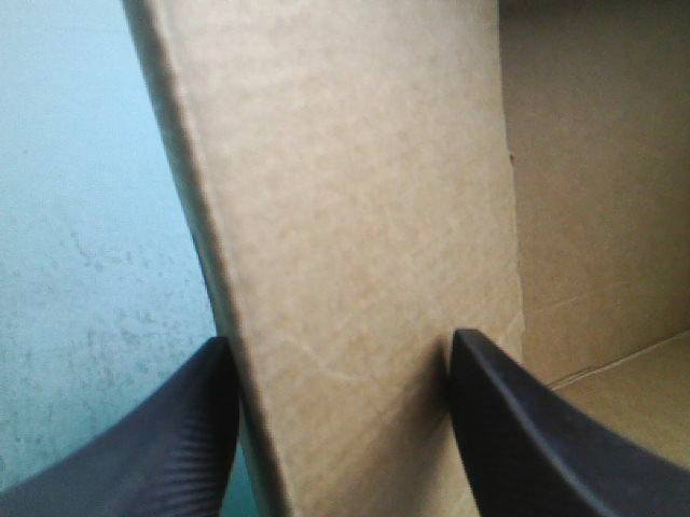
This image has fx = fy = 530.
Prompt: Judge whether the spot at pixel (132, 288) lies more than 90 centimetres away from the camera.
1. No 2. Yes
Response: 1. No

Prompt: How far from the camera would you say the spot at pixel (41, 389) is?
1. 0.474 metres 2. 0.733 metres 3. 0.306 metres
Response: 3. 0.306 metres

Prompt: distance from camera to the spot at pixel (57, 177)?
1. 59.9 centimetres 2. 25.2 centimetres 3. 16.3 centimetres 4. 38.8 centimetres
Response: 4. 38.8 centimetres

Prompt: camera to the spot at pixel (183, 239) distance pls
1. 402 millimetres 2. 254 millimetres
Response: 1. 402 millimetres

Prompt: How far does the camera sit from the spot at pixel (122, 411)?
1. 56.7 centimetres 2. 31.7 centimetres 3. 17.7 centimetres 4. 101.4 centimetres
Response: 2. 31.7 centimetres

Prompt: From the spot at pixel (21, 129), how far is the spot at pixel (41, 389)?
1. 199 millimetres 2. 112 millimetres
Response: 1. 199 millimetres

